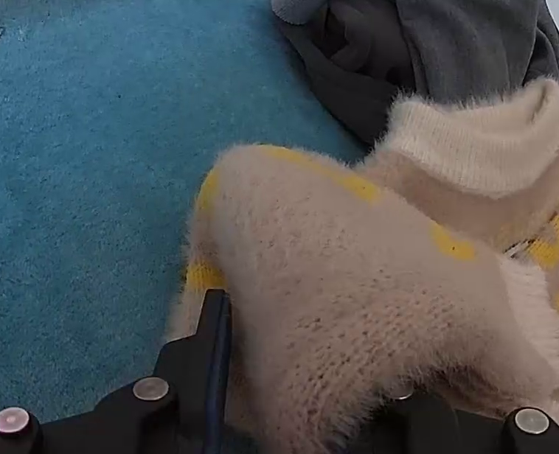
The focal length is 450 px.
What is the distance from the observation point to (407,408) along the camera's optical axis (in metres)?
0.075

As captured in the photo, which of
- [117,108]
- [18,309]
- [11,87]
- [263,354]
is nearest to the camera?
[263,354]

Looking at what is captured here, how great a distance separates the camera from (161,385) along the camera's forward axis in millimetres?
78

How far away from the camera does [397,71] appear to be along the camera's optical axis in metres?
0.259

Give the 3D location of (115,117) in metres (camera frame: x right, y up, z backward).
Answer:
(-0.074, 0.049, -0.190)

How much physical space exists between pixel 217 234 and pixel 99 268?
50 mm

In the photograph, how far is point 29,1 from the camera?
204 millimetres

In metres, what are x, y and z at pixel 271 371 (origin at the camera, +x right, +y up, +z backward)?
(-0.002, -0.029, -0.087)

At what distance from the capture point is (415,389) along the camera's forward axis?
0.267 ft

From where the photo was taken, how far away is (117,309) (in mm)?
139

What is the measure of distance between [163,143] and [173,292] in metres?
0.075

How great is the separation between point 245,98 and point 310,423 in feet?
0.708

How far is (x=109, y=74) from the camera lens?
0.206 metres

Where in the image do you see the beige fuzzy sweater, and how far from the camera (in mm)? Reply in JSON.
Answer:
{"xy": [376, 270], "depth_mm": 97}

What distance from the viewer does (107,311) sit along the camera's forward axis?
0.137m

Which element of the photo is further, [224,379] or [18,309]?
[18,309]

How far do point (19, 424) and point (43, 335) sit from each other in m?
0.061

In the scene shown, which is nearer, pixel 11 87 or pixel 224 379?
pixel 224 379
